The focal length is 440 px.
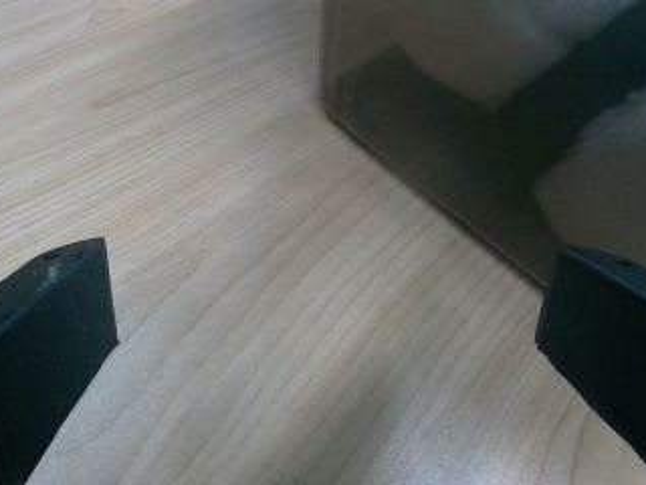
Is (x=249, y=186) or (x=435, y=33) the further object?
(x=249, y=186)

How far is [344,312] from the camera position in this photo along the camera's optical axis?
5.84 inches

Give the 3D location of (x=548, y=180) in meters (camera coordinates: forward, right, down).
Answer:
(0.139, 0.068, -0.019)

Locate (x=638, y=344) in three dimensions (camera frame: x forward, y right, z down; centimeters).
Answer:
(7.5, 5.1, 1.7)

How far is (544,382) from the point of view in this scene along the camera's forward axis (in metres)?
0.146

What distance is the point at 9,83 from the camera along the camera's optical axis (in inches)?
7.16

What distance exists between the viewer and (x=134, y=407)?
12.2 centimetres

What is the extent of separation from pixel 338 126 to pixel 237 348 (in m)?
0.109

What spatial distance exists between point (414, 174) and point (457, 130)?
0.028 metres

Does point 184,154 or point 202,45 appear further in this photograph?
point 202,45

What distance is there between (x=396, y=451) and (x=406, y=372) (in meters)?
0.024

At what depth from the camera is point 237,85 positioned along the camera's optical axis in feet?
0.659

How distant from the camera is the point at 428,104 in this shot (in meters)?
0.154

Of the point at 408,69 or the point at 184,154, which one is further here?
the point at 184,154

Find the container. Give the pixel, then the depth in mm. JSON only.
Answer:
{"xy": [422, 130], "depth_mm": 162}

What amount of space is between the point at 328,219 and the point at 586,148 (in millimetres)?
83

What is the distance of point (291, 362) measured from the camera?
0.136 meters

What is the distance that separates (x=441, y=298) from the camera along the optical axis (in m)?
0.157
